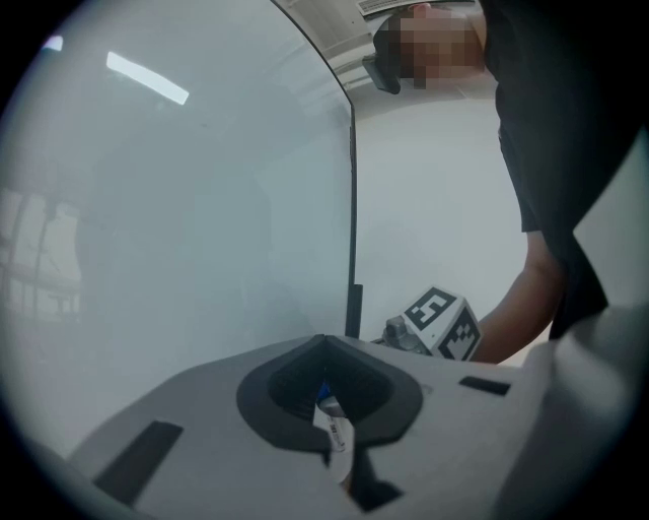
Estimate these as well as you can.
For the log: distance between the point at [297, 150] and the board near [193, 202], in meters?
The distance is about 0.140 meters.

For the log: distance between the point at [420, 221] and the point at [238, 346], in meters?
The distance is about 0.885 meters.

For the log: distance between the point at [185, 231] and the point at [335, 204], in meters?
The distance is about 0.210 meters.

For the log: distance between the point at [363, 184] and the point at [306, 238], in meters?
The distance is about 0.953 meters.

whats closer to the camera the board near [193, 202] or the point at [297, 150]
Should be the board near [193, 202].

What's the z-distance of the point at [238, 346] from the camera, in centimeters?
Approximately 9.9 centimeters.

